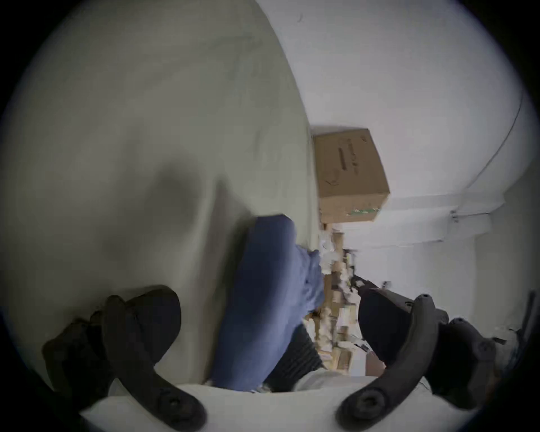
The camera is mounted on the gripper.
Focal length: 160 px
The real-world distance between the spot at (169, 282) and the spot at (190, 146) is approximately 9.4 cm.
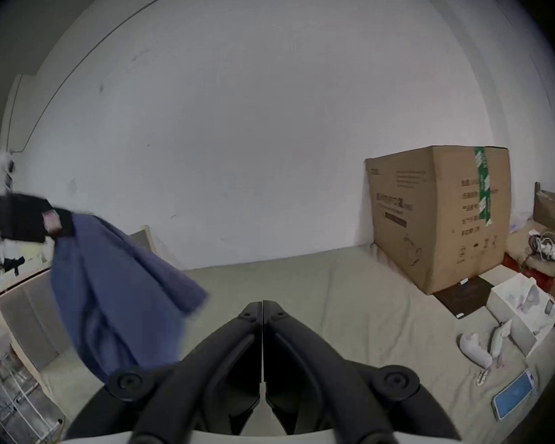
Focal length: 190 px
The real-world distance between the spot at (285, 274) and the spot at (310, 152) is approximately 67.4 cm.
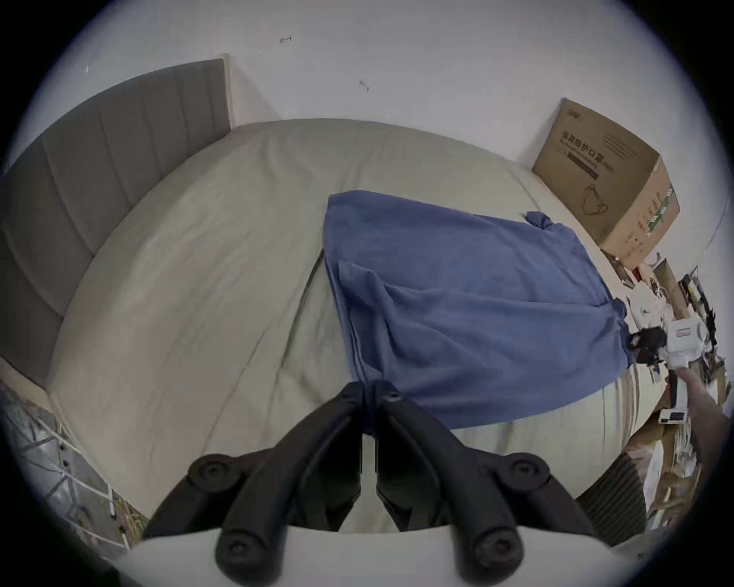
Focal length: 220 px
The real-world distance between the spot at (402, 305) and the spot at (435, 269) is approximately 7.0 cm.
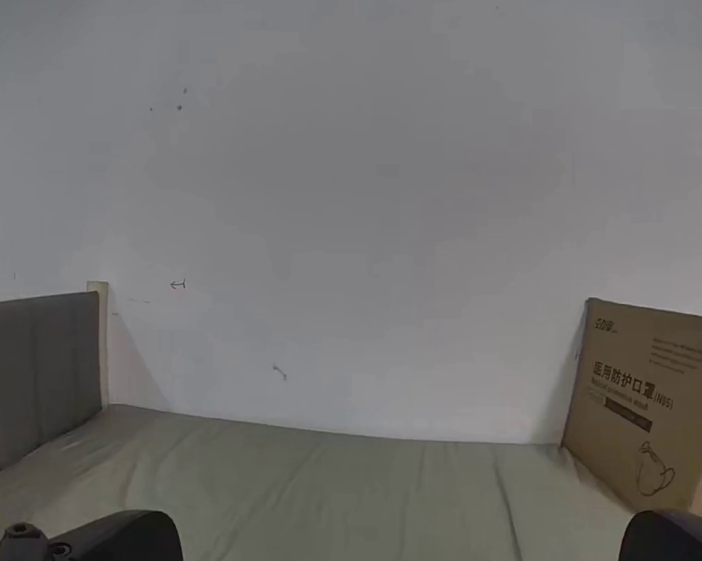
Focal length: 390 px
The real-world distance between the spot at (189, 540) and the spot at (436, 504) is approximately 50.3 cm.
